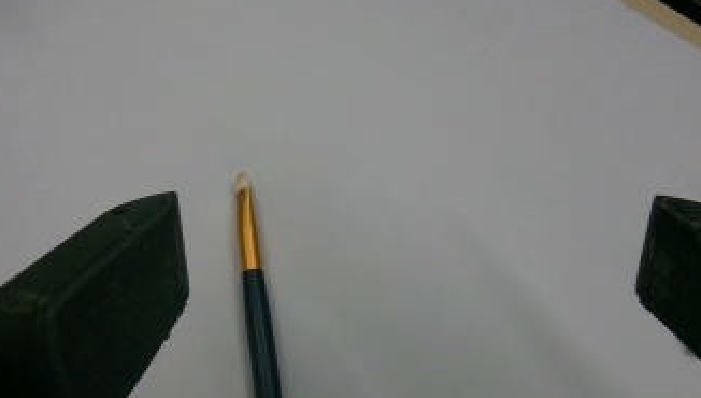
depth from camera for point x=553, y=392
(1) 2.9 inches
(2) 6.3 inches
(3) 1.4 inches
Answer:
2
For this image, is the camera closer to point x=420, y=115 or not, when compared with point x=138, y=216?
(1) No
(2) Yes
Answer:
1
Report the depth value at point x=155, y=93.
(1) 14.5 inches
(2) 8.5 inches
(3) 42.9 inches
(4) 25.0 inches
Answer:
2
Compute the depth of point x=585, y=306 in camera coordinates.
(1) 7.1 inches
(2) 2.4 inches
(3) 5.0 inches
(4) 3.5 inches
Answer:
1
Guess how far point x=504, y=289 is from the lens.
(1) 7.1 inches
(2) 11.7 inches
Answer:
1
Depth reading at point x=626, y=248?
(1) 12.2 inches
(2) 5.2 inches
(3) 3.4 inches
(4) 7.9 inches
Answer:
4
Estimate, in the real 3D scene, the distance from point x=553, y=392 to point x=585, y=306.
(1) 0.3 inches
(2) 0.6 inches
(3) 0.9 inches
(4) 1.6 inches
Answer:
4
